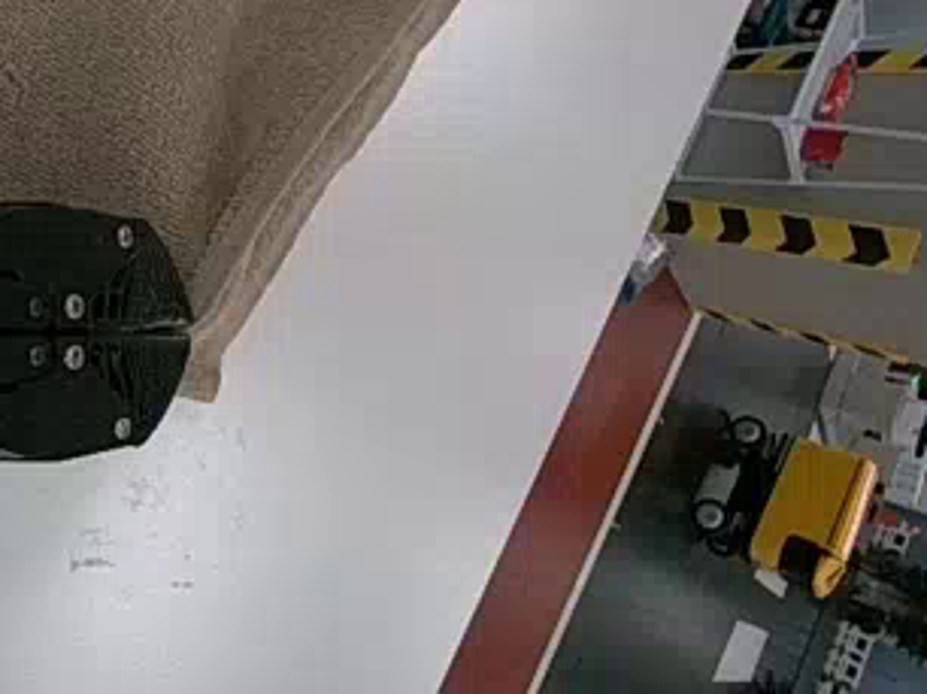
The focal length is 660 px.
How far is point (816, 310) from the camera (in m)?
2.322
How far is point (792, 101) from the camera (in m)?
2.177
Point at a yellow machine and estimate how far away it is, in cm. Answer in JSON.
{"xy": [816, 507], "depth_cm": 338.2}
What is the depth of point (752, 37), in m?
2.387
